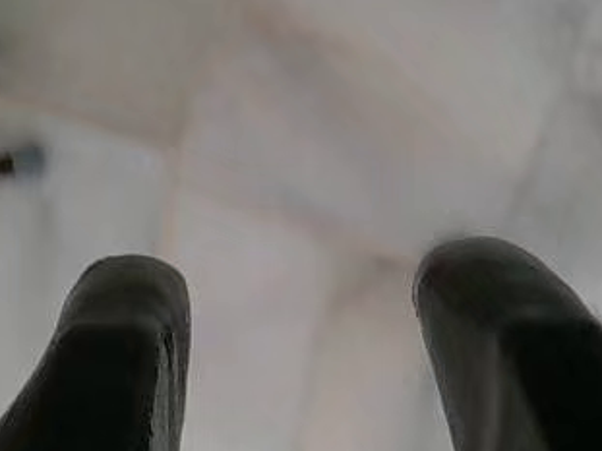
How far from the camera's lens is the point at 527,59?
0.625 meters

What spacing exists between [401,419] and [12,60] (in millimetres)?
453

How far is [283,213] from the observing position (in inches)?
25.74

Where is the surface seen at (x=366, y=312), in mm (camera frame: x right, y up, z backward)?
(54, -73, -657)

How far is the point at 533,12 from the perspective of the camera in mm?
622

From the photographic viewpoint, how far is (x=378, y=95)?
63.8 cm

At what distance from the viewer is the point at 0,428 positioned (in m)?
0.091

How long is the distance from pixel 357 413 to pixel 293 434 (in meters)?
0.059

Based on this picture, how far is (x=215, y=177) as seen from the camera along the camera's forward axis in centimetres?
65.6

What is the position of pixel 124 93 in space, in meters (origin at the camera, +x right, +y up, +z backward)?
(-0.149, 0.110, -0.656)

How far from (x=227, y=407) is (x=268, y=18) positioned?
331mm

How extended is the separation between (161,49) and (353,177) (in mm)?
191

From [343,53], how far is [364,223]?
13.9 centimetres

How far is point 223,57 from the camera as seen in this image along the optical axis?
0.646 meters

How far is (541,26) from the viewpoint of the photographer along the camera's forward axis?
2.041 feet

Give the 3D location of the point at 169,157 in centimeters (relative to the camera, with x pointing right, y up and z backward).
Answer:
(-11.1, 5.6, -65.7)

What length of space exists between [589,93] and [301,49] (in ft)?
0.749

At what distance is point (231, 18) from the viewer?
0.642 metres
